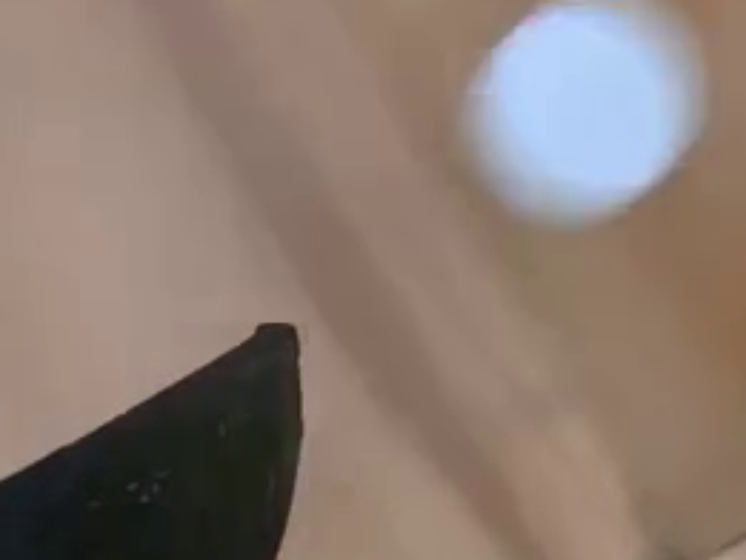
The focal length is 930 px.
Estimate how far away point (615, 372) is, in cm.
21.7
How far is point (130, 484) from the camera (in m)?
0.07
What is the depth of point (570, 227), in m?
0.21
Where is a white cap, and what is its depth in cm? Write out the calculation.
Pixel: (584, 101)
Edges: (513, 32), (658, 178)
Size in the image = √((658 - 513)² + (178 - 32)²) = 206 px
Actual size ≈ 3.2 cm
Distance = focal length · actual size / size in the image = 930 · 3.2 / 206 = 14.4 cm
